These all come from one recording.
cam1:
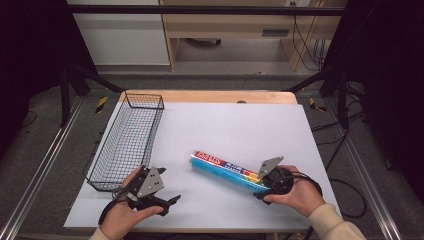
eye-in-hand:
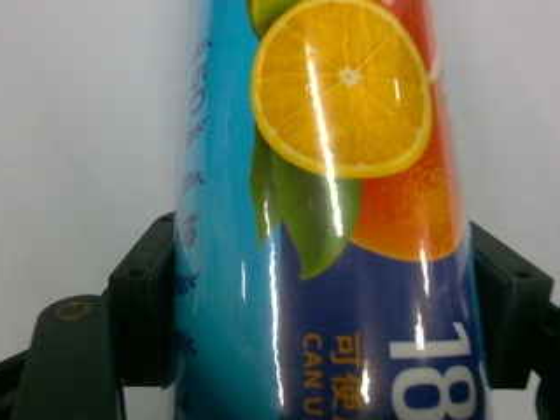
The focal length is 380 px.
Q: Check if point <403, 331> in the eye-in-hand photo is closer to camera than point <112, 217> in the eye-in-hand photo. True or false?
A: true
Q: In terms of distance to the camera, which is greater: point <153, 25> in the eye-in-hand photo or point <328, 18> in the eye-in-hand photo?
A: Point <153, 25> in the eye-in-hand photo is farther.
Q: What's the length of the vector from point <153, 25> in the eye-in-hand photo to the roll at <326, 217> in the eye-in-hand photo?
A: approx 11.7cm
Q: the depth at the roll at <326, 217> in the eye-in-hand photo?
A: Estimated at 6.4cm.
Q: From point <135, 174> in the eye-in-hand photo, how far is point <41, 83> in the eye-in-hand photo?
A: Just about 4.9cm.
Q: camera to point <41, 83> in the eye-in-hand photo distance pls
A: About 13.4cm.
